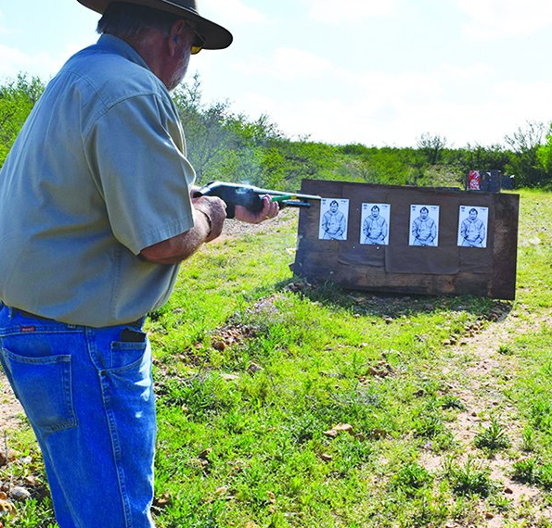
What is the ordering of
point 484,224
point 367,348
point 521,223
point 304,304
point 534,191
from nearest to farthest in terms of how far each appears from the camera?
point 367,348 < point 304,304 < point 484,224 < point 521,223 < point 534,191

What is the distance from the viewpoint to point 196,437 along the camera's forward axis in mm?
3781

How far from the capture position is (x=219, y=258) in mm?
9344

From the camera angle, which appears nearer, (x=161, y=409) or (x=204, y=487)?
(x=204, y=487)

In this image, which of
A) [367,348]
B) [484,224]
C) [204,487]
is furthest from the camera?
[484,224]

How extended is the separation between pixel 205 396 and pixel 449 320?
11.2 feet

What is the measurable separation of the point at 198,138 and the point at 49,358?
49.8ft

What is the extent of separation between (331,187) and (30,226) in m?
6.46

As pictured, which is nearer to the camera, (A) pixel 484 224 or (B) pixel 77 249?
(B) pixel 77 249

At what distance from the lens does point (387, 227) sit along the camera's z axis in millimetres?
7917

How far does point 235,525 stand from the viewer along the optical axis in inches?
118

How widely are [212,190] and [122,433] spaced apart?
1091 mm

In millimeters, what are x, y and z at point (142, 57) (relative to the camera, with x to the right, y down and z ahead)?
(-406, -628, 1932)

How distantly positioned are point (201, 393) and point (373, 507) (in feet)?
4.96

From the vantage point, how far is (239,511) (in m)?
3.12

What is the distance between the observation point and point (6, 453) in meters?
3.45

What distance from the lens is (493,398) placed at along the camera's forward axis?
4.64 metres

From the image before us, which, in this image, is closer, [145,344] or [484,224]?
[145,344]

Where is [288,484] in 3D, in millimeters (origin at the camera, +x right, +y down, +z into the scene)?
(64, 1175, 3351)

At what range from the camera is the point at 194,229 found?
1.84 m

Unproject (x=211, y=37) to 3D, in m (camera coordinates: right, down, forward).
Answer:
(-0.22, -0.79, 2.22)

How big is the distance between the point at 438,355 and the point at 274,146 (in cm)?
1668

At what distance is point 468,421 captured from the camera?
4259 mm
